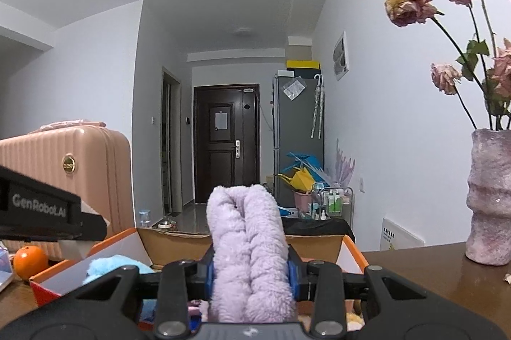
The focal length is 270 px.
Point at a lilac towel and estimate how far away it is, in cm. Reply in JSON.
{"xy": [251, 289], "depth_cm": 9.7}
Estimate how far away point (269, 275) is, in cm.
10.1
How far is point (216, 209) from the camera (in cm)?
14.2
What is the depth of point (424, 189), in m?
0.918
